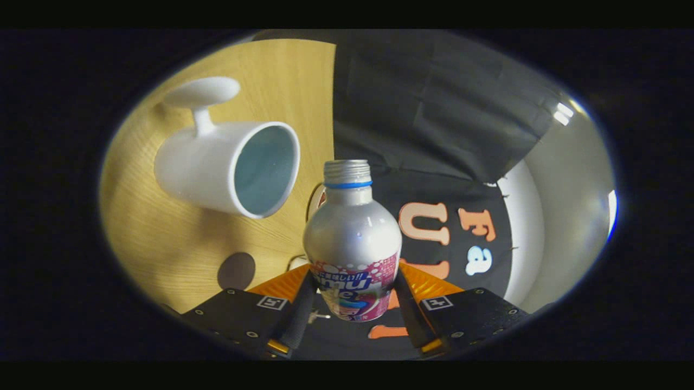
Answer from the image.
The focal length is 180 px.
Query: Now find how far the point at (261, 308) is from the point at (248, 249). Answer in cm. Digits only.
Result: 26.0
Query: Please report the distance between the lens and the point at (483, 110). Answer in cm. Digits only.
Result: 54.3
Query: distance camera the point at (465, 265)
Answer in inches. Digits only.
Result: 28.7
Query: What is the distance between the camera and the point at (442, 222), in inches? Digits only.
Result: 34.0
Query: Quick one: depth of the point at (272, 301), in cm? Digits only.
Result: 7.4
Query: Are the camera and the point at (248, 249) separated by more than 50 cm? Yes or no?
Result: no
